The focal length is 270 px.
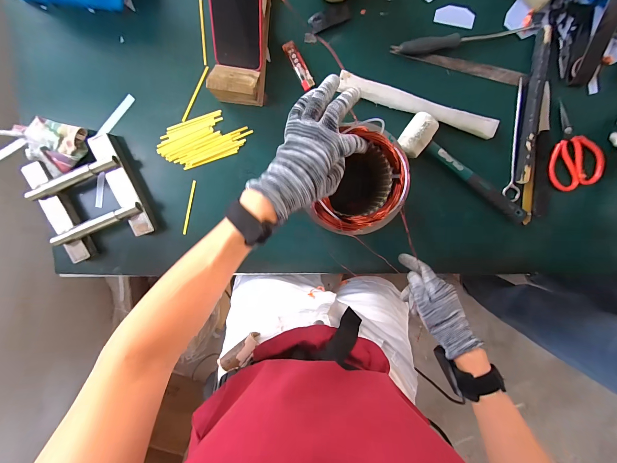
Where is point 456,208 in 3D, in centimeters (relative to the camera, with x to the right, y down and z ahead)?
(29.9, -4.6, 54.7)

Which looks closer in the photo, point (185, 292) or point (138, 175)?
point (185, 292)

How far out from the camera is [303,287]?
0.574 metres

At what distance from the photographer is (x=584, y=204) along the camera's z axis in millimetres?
545

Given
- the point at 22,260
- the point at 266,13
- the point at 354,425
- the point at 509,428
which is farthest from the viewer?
the point at 22,260

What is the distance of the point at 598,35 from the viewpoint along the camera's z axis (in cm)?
43.5

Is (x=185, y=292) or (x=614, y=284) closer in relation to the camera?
(x=185, y=292)

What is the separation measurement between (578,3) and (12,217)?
1.425 m

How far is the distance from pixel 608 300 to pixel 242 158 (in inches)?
34.50

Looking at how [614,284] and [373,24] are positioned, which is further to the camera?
[614,284]

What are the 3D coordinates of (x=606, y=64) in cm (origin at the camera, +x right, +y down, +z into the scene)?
(52.5, -29.4, 47.7)

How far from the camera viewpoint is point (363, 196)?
52.3 centimetres

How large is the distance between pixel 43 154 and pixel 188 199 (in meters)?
0.250

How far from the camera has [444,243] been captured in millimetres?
602

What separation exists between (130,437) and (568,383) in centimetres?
167.9

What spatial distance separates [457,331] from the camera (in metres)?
0.375

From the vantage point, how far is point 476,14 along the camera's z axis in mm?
475

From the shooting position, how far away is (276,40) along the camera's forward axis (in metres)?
0.489

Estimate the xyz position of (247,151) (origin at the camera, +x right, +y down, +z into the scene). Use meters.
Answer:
(-0.117, -0.152, 0.518)

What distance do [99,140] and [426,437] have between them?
2.121ft

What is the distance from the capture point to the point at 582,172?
498mm

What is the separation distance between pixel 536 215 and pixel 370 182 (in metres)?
0.322

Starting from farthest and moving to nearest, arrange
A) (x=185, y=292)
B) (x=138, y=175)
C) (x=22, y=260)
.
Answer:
1. (x=22, y=260)
2. (x=138, y=175)
3. (x=185, y=292)
